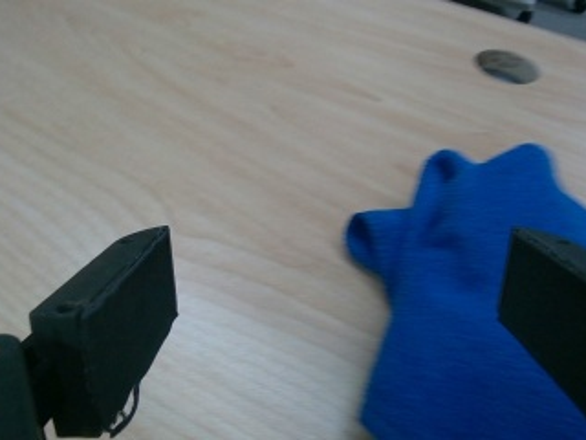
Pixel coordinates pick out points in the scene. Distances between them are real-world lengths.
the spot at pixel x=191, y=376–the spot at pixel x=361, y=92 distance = 21 cm
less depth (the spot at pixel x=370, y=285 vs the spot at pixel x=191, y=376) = the spot at pixel x=191, y=376
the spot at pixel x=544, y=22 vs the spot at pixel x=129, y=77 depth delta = 133 cm
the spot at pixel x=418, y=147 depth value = 24 cm
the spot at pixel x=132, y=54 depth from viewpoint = 30 cm
